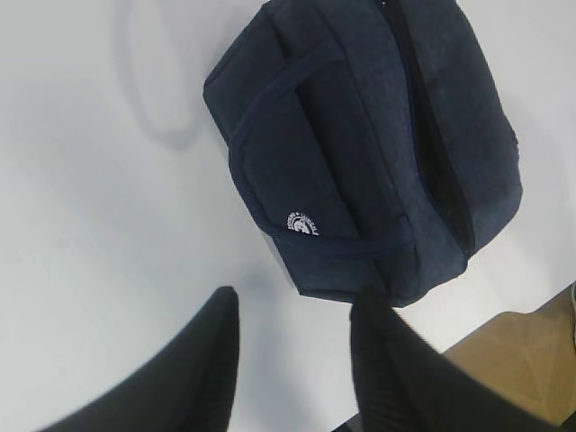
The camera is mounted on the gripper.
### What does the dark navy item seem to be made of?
Fabric

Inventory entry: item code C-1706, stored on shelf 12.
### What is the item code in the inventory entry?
The item code is C-1706.

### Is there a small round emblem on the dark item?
Yes, there is.

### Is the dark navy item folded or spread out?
Folded

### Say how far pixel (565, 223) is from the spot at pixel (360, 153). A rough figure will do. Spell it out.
Forty-seven centimetres

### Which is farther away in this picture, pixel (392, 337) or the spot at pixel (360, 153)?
The spot at pixel (360, 153)

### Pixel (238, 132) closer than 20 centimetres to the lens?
No

